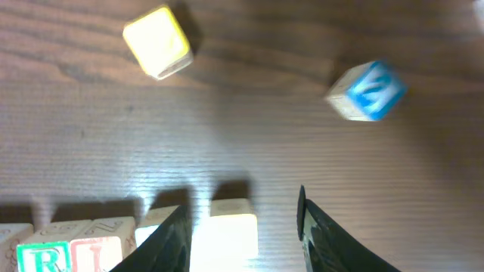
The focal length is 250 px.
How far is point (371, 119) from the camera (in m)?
0.163
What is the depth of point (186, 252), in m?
0.085
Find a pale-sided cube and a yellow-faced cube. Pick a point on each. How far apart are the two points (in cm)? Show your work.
Pale-sided cube: at (368, 90), depth ≈ 15.9 cm
Yellow-faced cube: at (153, 35), depth ≈ 14.3 cm
Difference in the image plane ≈ 13.8 cm
Depth difference = 15.9 - 14.3 = 1.6 cm
Distance = √(difference in the image plane² + depth difference²) = √(13.8² + 1.6²) = 13.9 cm
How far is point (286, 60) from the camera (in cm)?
18.4
